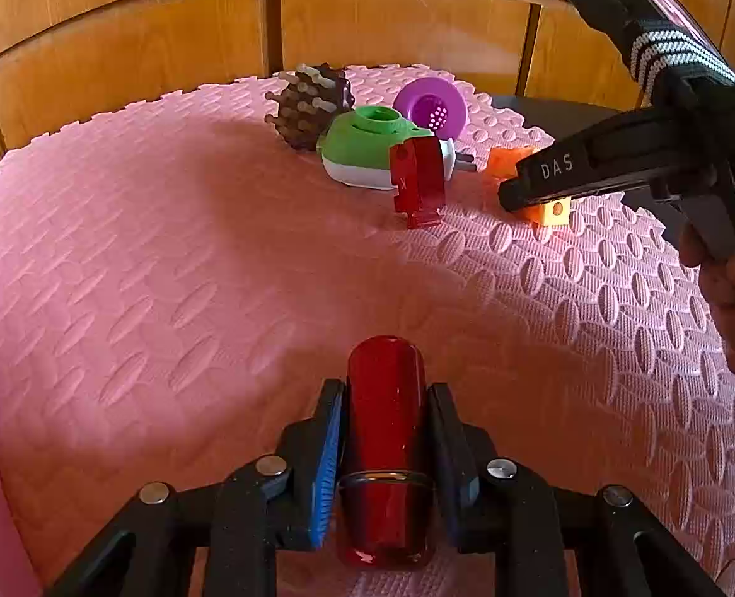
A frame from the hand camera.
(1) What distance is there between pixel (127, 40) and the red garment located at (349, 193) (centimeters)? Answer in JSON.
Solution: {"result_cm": null}
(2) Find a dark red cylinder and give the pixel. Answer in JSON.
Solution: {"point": [386, 418]}
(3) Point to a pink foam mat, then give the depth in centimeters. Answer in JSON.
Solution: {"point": [166, 260], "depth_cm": 17.8}
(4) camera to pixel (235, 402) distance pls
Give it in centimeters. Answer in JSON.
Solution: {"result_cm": 13.0}
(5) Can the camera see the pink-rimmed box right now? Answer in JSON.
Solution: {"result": false}
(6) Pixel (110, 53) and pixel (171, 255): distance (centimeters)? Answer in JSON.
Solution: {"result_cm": 34.6}
